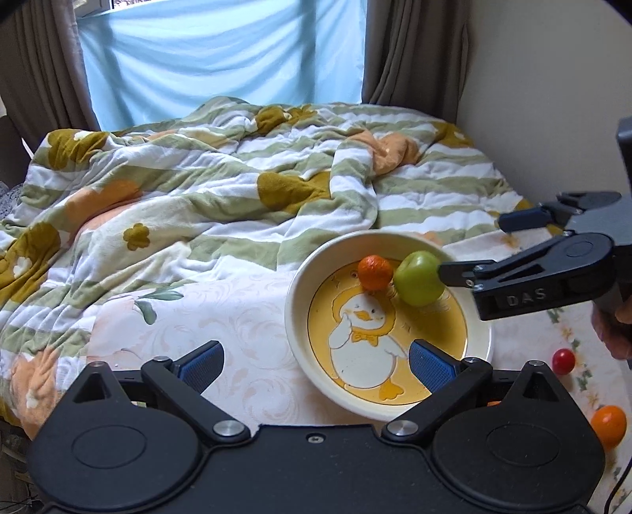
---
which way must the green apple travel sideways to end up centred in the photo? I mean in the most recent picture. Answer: left
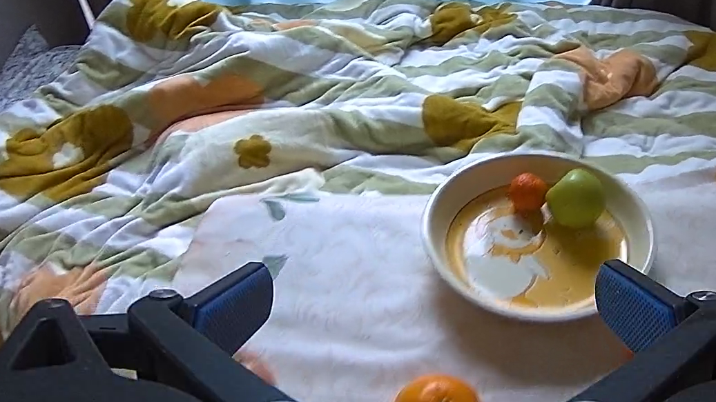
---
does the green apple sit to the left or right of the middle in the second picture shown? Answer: right
